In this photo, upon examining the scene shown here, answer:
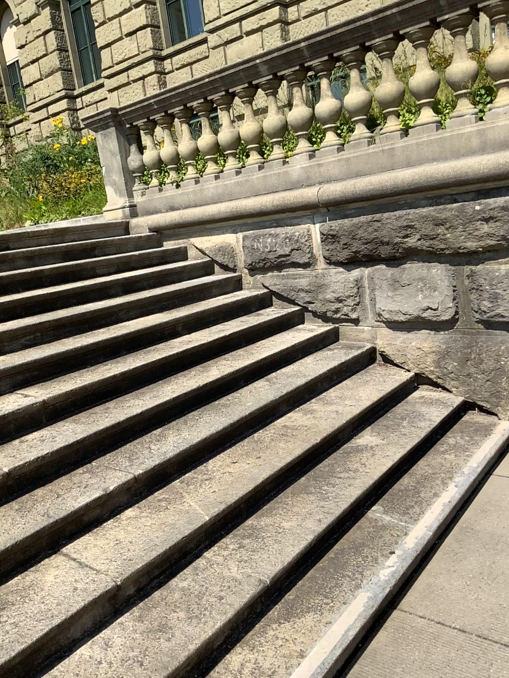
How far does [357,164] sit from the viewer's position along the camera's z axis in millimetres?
4145

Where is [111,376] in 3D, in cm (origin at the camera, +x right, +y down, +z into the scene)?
(-83, 26, 331)

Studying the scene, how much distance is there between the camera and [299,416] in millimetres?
3355

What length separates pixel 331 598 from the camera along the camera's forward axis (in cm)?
216

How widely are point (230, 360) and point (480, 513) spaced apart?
1.71m

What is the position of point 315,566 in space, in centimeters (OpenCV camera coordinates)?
(26, 99, 238)

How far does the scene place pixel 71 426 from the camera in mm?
2781

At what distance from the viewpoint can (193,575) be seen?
220cm

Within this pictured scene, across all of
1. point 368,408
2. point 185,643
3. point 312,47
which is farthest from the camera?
point 312,47

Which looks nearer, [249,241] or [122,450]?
[122,450]

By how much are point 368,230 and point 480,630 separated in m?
2.66

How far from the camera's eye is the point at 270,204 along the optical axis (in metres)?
4.50

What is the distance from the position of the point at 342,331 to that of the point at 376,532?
2.02 meters

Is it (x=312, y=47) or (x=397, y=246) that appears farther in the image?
(x=312, y=47)

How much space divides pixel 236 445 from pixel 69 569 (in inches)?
44.5

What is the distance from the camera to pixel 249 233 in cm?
462

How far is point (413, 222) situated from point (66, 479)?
271cm

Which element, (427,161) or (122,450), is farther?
(427,161)

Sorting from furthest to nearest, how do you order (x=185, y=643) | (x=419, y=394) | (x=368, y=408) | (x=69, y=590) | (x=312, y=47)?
1. (x=312, y=47)
2. (x=419, y=394)
3. (x=368, y=408)
4. (x=69, y=590)
5. (x=185, y=643)

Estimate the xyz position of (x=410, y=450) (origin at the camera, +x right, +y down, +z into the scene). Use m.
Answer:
(0.91, 0.68, 3.25)

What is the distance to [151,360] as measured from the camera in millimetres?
3490

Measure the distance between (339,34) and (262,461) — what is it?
3.10 m

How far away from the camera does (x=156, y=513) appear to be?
241cm
